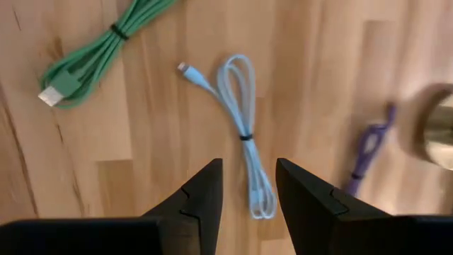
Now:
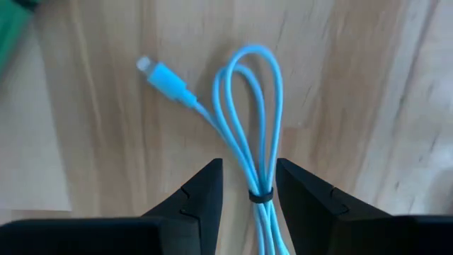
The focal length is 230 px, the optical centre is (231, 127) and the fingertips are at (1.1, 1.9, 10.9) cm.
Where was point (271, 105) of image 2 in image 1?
[248, 86]
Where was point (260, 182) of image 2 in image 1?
[245, 128]
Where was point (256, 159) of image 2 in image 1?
[242, 118]
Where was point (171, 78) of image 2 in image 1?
[196, 73]
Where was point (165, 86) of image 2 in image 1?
[192, 78]
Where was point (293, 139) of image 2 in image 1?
[261, 105]
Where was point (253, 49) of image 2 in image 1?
[238, 56]
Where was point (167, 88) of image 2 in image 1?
[193, 79]
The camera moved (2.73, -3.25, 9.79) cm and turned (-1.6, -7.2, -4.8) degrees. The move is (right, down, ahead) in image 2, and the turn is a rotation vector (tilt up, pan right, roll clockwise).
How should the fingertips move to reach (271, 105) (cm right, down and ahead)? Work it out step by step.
In image 1: (248, 86)
Lens distortion: small
Corrected for the turn = (248, 86) rotated by (1.6, 7.2, 4.8) degrees = (281, 81)
Shift in y = 81 - 105 = -24 px
Pixels from centre = 81 - 127 = -46 px
Depth = (focal length * move down - pixels from centre * move ahead) / shift = (230 * (-3.25) - (-46) * 9.79) / (-24) = (-747.5 - (-450.34)) / (-24) = -297.16 / (-24) = 12.4 cm
Right of the camera = (x - centre x) * depth / focal length = (271 - 231) * 12.4 / 230 = 2.2 cm
Down from the camera = (y - centre y) * depth / focal length = (105 - 127) * 12.4 / 230 = -1.2 cm
From the fingertips = (right, down, depth) - fingertips = (2.2, -1.2, 12.4) - (1.1, 1.9, 10.9) = (1.1, -3.1, 1.5) cm
Is that point where the fingertips would close? no
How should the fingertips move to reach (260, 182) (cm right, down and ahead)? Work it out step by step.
In image 1: (245, 128)
Lens distortion: small
Corrected for the turn = (245, 128) rotated by (1.6, 7.2, 4.8) degrees = (274, 124)
Shift in y = 124 - 182 = -58 px
Pixels from centre = 124 - 127 = -3 px
Depth = (focal length * move down - pixels from centre * move ahead) / shift = (230 * (-3.25) - (-3) * 9.79) / (-58) = (-747.5 - (-29.37)) / (-58) = -718.13 / (-58) = 12.4 cm
Right of the camera = (x - centre x) * depth / focal length = (260 - 231) * 12.4 / 230 = 1.6 cm
Down from the camera = (y - centre y) * depth / focal length = (182 - 127) * 12.4 / 230 = 3.0 cm
From the fingertips = (right, down, depth) - fingertips = (1.6, 3.0, 12.4) - (1.1, 1.9, 10.9) = (0.5, 1.1, 1.5) cm
Is that point where the fingertips would close? maybe
